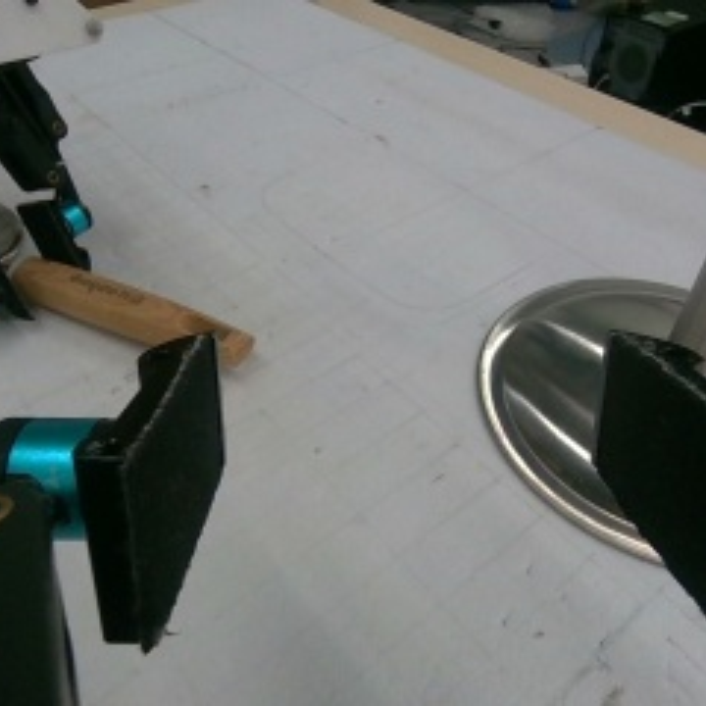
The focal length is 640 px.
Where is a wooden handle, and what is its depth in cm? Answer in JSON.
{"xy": [130, 313], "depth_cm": 25.8}
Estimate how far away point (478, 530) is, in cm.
21.1
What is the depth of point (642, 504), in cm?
9.1
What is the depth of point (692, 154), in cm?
40.0
